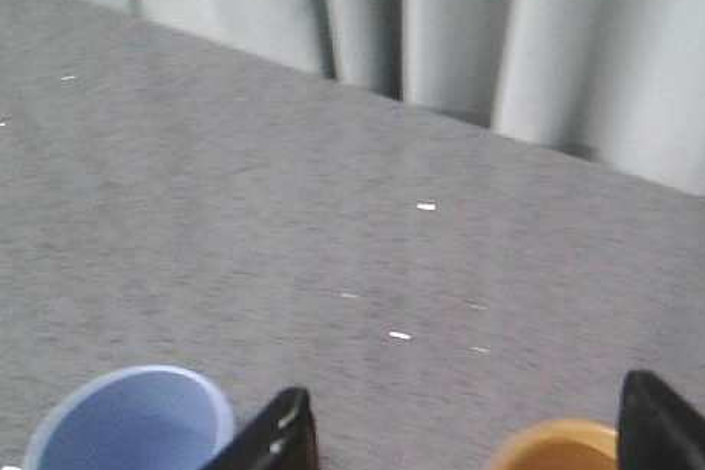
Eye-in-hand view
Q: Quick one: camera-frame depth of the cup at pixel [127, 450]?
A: about 36.2 centimetres
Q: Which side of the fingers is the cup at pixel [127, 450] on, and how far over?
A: 16.3 centimetres to the left
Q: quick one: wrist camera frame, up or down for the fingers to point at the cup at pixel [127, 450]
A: down
